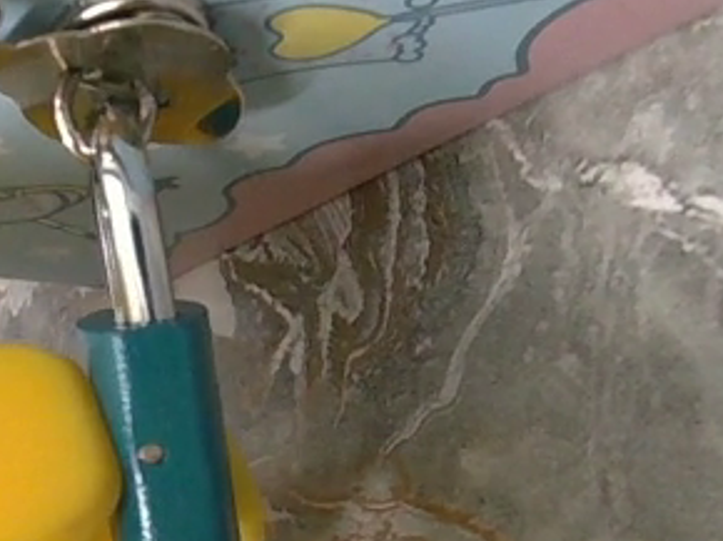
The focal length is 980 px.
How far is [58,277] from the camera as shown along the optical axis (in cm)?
14.8

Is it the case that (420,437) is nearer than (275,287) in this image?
Yes

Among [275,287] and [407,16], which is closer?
[407,16]

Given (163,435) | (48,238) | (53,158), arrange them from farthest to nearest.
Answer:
(48,238) → (53,158) → (163,435)

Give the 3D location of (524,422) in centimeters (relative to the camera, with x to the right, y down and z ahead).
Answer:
(1.6, 1.5, 9.8)

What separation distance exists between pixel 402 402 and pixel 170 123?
44mm

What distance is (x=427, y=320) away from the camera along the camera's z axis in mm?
111

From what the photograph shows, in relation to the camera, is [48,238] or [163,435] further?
[48,238]

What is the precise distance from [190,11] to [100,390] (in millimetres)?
30

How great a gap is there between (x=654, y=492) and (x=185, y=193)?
6.1 centimetres

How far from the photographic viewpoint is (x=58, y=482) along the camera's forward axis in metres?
0.069

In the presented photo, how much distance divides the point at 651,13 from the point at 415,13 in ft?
0.067

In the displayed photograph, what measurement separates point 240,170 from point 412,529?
0.147 ft

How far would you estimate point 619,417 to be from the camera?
9.1 centimetres

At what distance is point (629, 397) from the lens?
9.0cm

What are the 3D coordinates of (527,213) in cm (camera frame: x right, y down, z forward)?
(1.6, -0.5, 10.2)

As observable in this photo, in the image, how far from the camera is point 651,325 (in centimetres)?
9.0

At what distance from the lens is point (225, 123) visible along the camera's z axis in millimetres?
87

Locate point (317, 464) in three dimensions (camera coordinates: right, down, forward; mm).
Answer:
(-6, 25, 123)

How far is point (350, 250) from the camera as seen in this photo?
0.123 m

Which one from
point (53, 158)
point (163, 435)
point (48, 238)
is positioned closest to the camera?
point (163, 435)

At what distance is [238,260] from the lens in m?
0.141
